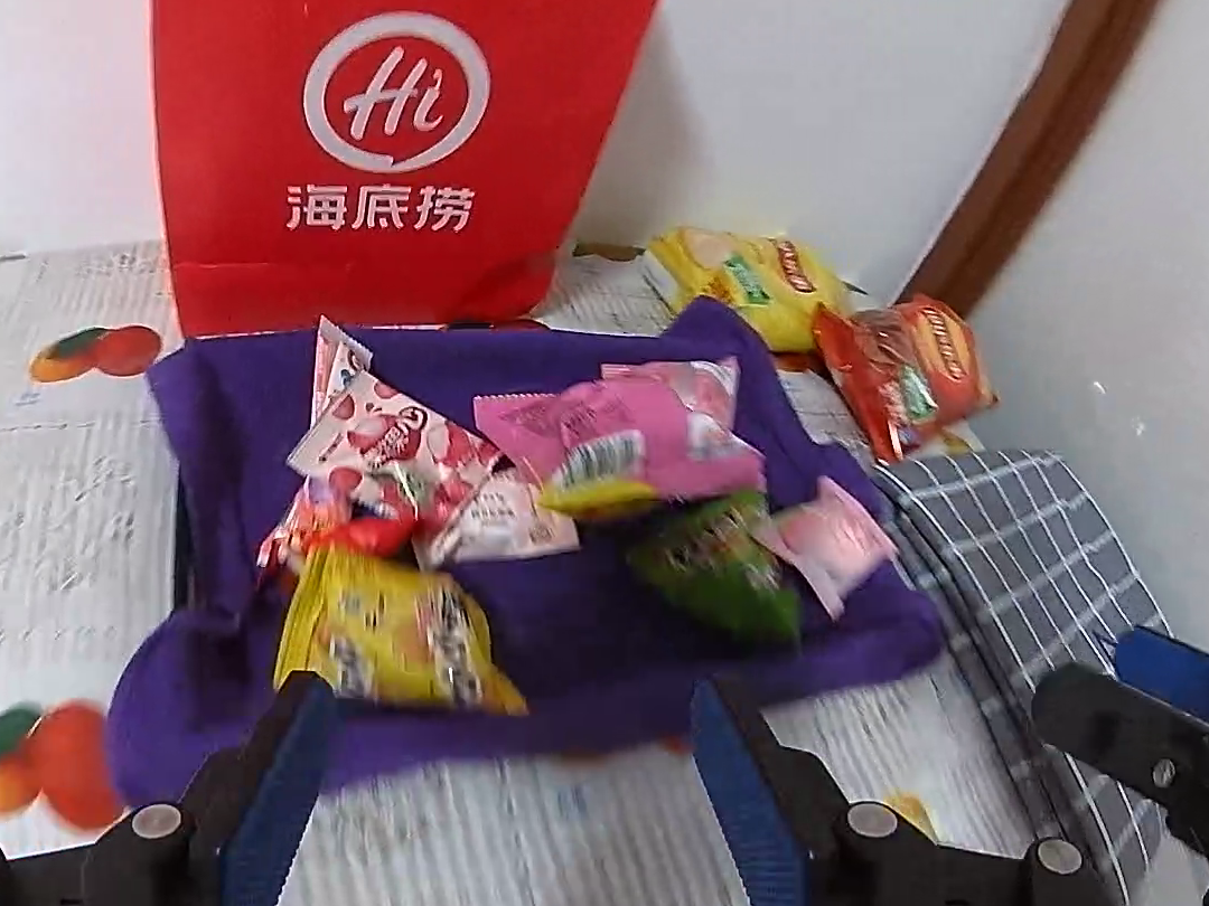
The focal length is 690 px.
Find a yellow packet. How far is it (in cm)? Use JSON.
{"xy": [385, 632], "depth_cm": 22.5}
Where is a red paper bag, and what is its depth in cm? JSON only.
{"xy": [397, 41], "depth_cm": 24.4}
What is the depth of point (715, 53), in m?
0.39
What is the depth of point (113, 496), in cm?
28.4
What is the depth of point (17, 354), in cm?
32.2
